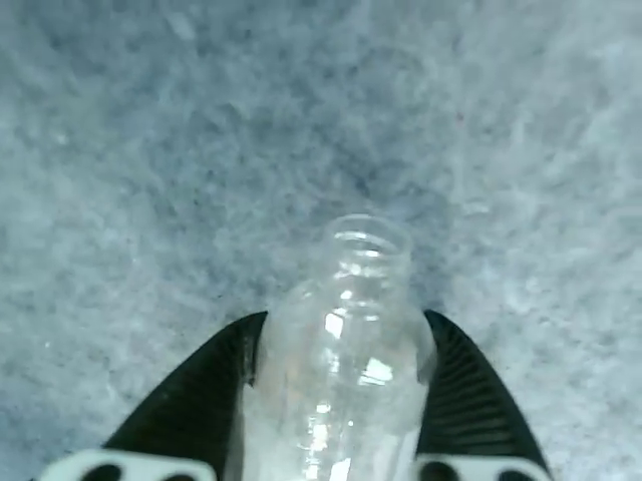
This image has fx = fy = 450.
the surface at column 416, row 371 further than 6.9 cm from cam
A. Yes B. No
A. Yes
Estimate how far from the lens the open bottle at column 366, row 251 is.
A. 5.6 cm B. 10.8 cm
B. 10.8 cm
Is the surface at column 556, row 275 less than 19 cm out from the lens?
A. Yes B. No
A. Yes
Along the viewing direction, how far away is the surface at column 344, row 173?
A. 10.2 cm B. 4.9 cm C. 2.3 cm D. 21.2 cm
A. 10.2 cm
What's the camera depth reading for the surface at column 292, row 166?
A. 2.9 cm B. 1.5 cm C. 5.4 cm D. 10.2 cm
D. 10.2 cm
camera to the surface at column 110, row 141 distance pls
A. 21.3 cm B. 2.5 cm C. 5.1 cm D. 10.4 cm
D. 10.4 cm
